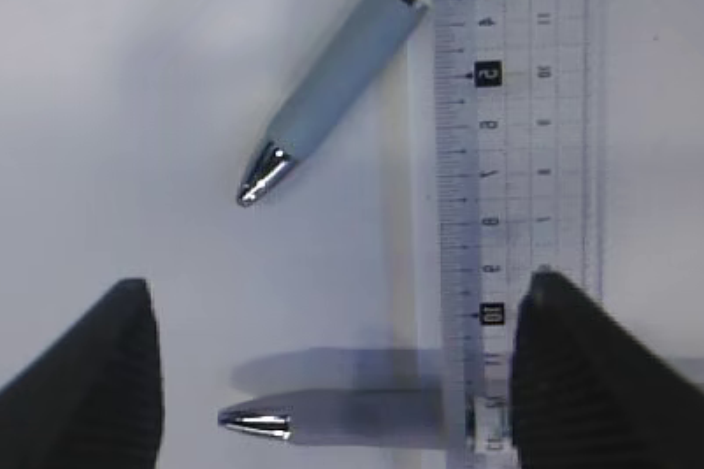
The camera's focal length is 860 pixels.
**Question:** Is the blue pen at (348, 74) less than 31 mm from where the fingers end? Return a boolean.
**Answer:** false

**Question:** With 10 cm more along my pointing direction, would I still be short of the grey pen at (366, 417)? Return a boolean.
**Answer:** false

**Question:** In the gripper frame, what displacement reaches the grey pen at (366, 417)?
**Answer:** right by 8 mm, down by 64 mm and forward by 45 mm

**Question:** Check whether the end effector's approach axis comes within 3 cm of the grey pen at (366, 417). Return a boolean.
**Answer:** false

